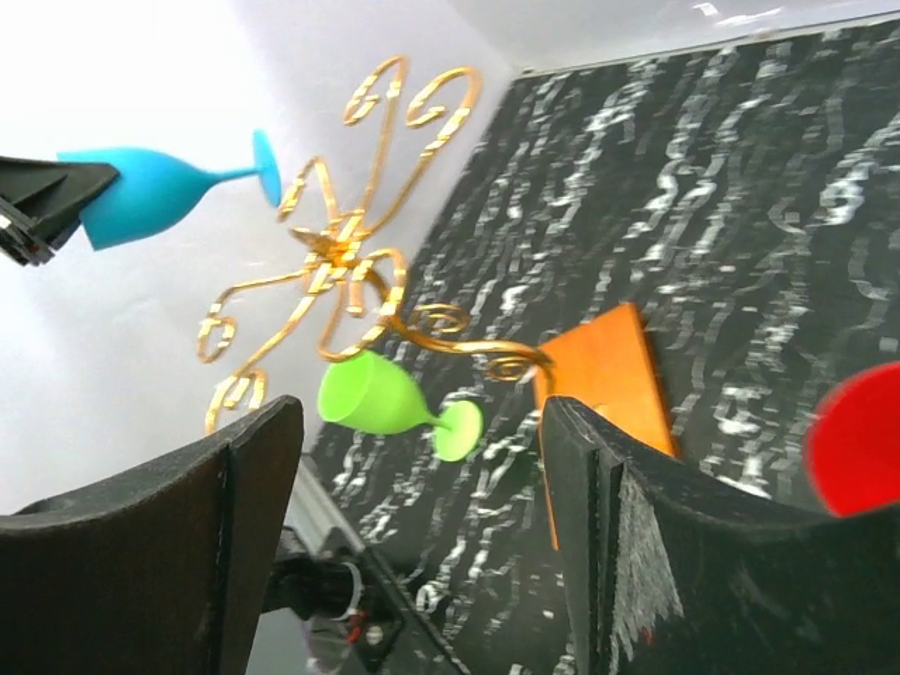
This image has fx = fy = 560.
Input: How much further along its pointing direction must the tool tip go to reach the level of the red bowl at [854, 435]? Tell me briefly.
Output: The red bowl is 4.4 cm ahead.
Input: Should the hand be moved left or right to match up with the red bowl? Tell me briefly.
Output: Right, no doubt.
